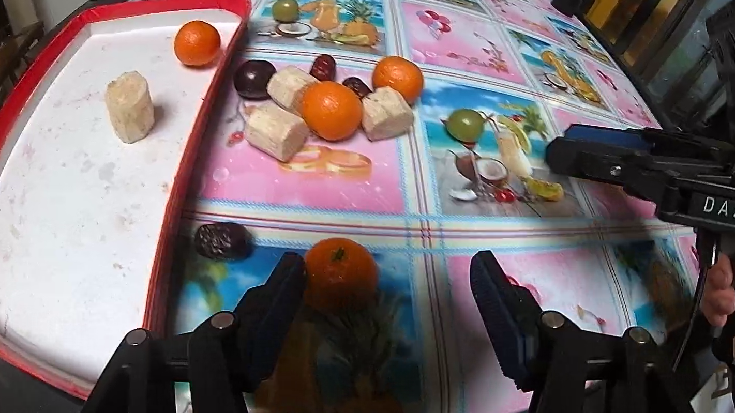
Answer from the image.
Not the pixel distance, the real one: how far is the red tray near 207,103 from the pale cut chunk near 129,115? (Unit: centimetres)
About 4.9 cm.
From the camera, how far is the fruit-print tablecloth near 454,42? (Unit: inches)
It's roughly 12.2 in from the lens.
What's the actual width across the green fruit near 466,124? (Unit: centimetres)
Just about 2.5 cm.
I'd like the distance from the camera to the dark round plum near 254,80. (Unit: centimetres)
It's 18.7 cm away.
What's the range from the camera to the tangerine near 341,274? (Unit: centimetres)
Somewhere near 12.1 cm.
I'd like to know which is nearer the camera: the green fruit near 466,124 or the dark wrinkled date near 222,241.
The dark wrinkled date is in front.
